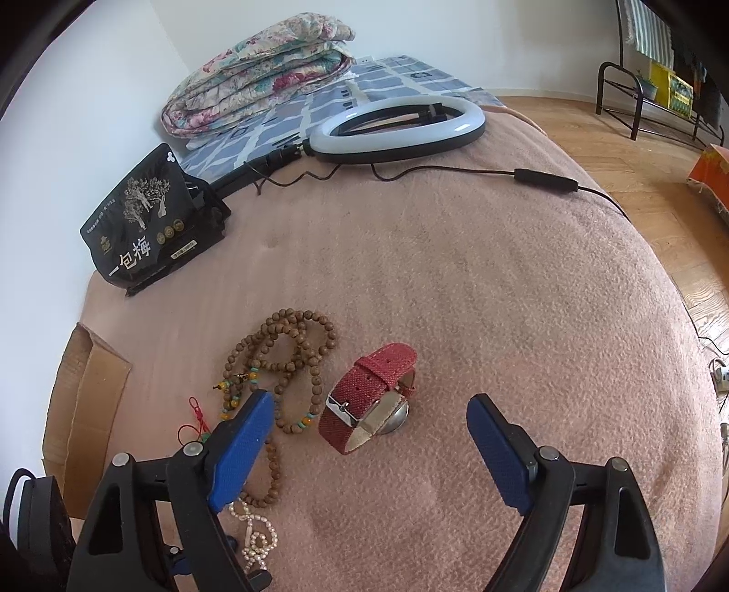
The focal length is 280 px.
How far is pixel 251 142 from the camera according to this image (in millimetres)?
558

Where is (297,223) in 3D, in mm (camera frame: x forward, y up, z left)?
(283, 99, 75)

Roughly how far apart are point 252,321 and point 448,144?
277mm

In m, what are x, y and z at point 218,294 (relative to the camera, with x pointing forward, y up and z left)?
(0.261, 0.022, 0.153)

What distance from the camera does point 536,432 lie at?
0.129m

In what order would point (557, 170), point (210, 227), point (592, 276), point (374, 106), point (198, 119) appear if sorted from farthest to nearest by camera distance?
1. point (198, 119)
2. point (374, 106)
3. point (210, 227)
4. point (557, 170)
5. point (592, 276)

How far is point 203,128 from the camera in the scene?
28.59 inches

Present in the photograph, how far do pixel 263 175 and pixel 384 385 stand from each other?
386mm

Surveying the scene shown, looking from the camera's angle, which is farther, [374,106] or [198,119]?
[198,119]

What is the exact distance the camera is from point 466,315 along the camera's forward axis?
177 mm

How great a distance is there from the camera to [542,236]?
19.0cm

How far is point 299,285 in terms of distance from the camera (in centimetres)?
23.3

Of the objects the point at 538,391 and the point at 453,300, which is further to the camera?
the point at 453,300

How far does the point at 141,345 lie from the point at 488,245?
15.51 inches

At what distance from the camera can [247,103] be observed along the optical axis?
705 mm

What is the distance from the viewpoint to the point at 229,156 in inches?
21.40

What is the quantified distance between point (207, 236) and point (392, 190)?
23.3cm
